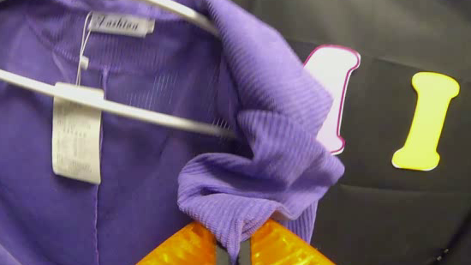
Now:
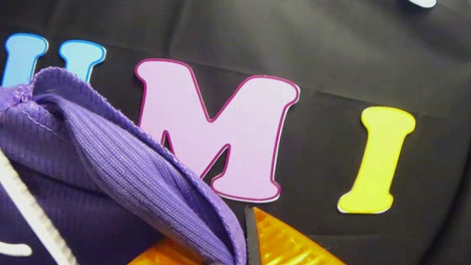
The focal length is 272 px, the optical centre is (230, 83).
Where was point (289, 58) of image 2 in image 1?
[350, 31]
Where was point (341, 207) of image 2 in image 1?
[395, 162]
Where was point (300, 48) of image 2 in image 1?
[359, 23]
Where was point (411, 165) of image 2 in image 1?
[456, 126]
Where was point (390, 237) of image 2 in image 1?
[436, 195]
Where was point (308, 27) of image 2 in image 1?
[365, 4]
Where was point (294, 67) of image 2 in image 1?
[354, 38]
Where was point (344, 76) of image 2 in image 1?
[397, 46]
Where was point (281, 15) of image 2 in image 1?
out of view
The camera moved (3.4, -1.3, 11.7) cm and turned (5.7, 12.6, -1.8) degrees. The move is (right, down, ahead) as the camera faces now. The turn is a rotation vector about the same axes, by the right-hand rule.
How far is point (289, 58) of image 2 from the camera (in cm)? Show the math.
Match in image 1: (350, 31)
Lens distortion: too large to triangulate
Depth by eye ~ 55.2 cm
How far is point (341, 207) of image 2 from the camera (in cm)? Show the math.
Match in image 1: (395, 162)
Lens distortion: too large to triangulate
Depth by eye ~ 49.4 cm
